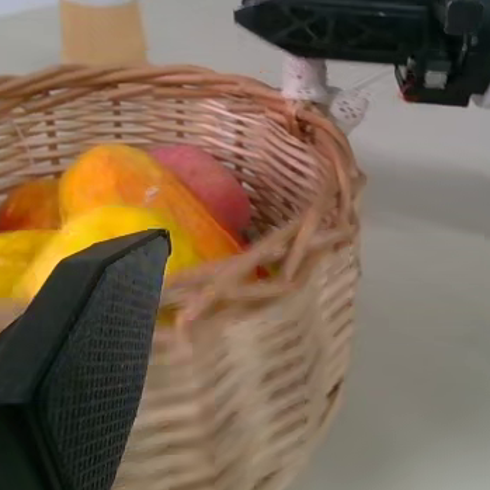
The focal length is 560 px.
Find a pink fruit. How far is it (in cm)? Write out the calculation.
Pixel: (200, 171)
Opposite edges: (172, 145), (250, 221)
Size in pixels = √((250 - 172)² + (221 - 145)²) = 109 px
Actual size ≈ 5.7 cm
Depth = focal length × actual size / size in pixels = 560 × 5.7 / 109 = 29.3 cm
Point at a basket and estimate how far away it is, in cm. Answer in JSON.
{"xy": [240, 398], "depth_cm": 15.7}
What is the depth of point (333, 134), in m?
0.22
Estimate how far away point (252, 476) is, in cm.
17.5
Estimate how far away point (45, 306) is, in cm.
7.0
